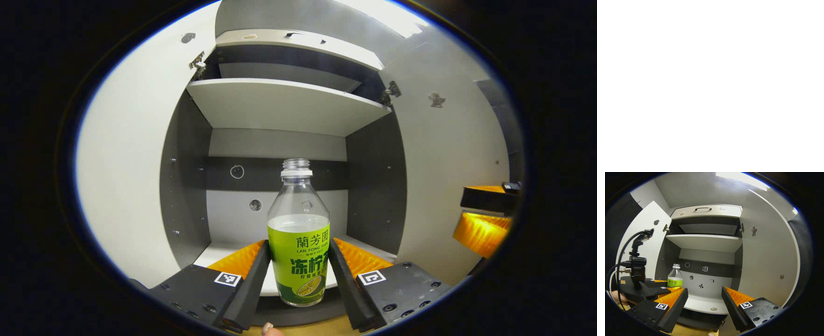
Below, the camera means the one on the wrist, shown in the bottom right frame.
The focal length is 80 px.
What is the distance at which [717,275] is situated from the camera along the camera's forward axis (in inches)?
21.54

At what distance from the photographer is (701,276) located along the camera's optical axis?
548 mm

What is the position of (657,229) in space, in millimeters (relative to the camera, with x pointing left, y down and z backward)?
(315, -165, -300)

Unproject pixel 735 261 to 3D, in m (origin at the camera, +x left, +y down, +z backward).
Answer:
(-0.158, 0.060, -0.532)

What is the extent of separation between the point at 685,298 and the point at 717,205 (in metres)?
0.606

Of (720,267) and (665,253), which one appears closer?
(665,253)

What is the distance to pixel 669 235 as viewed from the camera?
16.66 inches

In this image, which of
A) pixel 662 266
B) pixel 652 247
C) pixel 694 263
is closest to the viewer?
pixel 652 247

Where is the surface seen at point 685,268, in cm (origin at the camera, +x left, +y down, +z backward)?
(24.1, 14.3, -56.6)

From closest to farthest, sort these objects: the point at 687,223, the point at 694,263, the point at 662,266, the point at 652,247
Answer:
1. the point at 652,247
2. the point at 662,266
3. the point at 687,223
4. the point at 694,263

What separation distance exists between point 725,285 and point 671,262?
1.559ft

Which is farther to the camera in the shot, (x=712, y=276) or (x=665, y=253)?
(x=712, y=276)

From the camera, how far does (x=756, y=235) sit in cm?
19.9

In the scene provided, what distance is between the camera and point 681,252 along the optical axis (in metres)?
0.609

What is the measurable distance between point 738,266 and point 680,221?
21.06 inches

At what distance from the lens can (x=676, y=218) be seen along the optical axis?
0.412 m

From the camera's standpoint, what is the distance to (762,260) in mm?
163

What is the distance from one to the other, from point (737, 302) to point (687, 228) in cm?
65.9

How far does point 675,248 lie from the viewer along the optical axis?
1.732 ft

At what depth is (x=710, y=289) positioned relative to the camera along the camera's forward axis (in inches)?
20.36

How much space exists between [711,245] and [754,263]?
33.6 cm

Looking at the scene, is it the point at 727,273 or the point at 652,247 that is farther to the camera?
the point at 727,273

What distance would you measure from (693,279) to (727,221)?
55.2cm
